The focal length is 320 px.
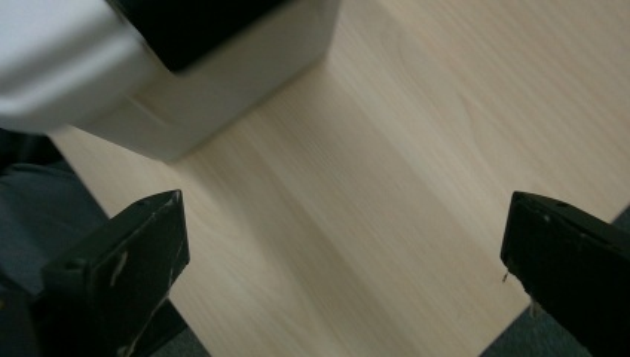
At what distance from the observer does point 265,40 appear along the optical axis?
163mm

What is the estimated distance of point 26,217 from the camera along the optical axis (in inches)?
9.84

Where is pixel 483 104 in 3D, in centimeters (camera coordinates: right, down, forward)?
(13.1, -5.7, 24.9)

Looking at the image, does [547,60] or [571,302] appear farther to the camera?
[547,60]

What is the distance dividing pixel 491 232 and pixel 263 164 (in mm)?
171

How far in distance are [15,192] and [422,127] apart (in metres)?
0.329

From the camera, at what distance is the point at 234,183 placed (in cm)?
22.8

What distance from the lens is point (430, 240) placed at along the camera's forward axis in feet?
0.752

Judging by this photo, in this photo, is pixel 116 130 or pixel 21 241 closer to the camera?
pixel 116 130

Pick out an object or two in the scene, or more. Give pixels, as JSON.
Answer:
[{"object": "white storage box", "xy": [147, 82]}]

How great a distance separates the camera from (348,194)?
231 millimetres

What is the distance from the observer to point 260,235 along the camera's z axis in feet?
0.730

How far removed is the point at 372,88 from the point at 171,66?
15.8 cm

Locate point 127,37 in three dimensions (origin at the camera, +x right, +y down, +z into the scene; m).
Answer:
(-0.062, -0.046, 0.105)

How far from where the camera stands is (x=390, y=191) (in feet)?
0.765

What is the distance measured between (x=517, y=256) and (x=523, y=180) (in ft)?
0.621

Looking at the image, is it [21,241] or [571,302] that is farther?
[21,241]

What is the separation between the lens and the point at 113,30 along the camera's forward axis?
102 millimetres
